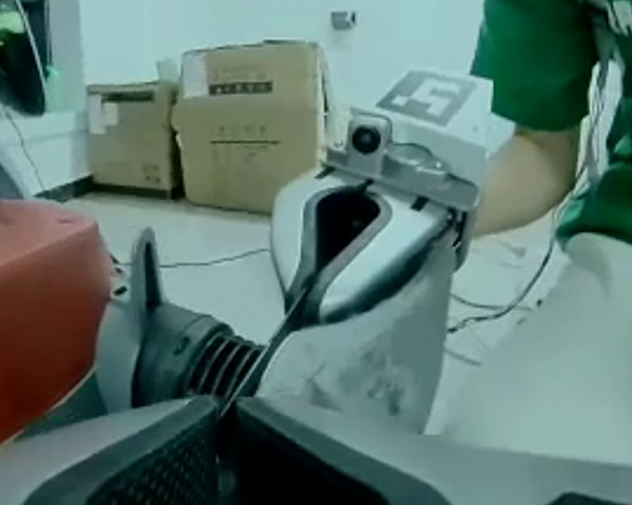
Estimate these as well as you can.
In camera coordinates, point (320,395) has a depth of 13.6 centimeters.
The direct distance between point (240,243) and point (297,414) works out to 110.2 centimeters.
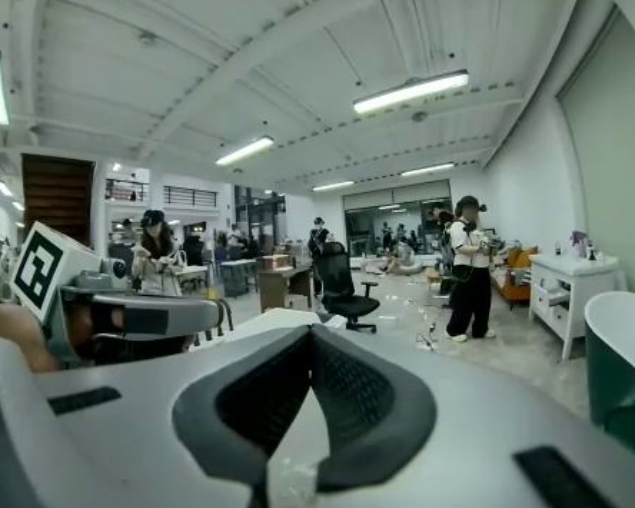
In camera coordinates, point (263,56) has a depth of 122.1 centimeters.
The direct distance between point (388,298) and point (178,96) works out to 432.6 centimeters.
